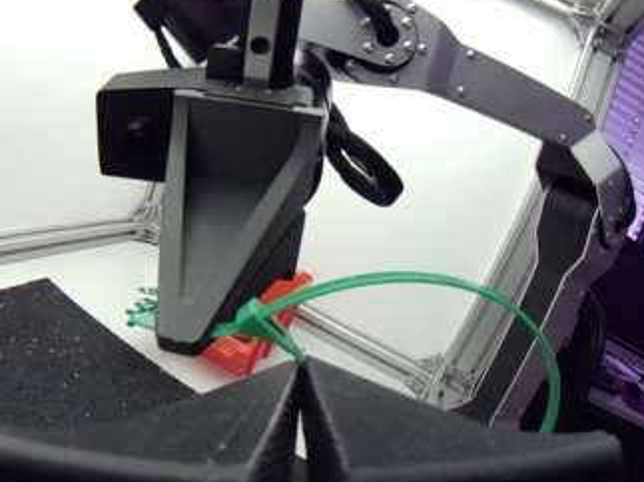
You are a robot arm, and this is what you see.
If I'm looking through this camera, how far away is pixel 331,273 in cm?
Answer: 87.8
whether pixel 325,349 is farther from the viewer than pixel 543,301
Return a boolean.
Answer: true
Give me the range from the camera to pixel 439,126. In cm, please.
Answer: 78.4
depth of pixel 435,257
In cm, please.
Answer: 81.4
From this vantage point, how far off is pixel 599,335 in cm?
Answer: 78.0
